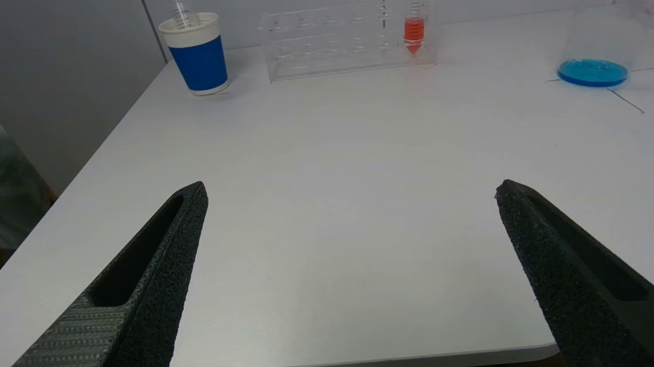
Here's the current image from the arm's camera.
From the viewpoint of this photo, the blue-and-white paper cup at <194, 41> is 47 centimetres away.
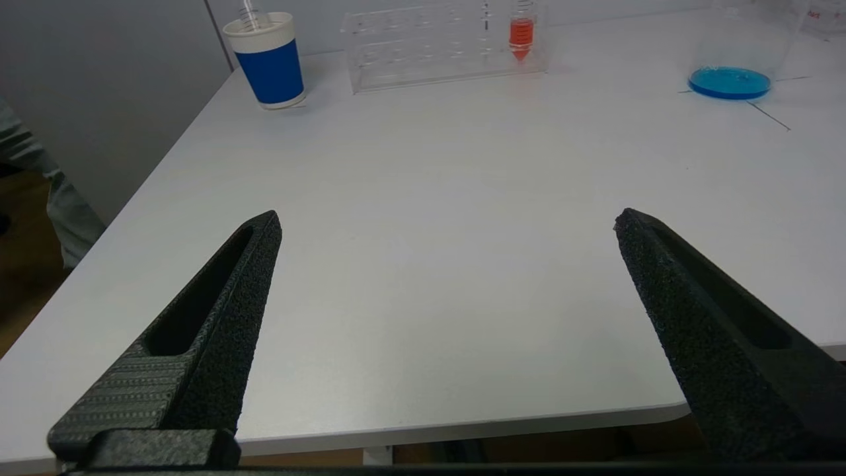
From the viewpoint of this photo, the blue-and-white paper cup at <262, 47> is 47 centimetres away.
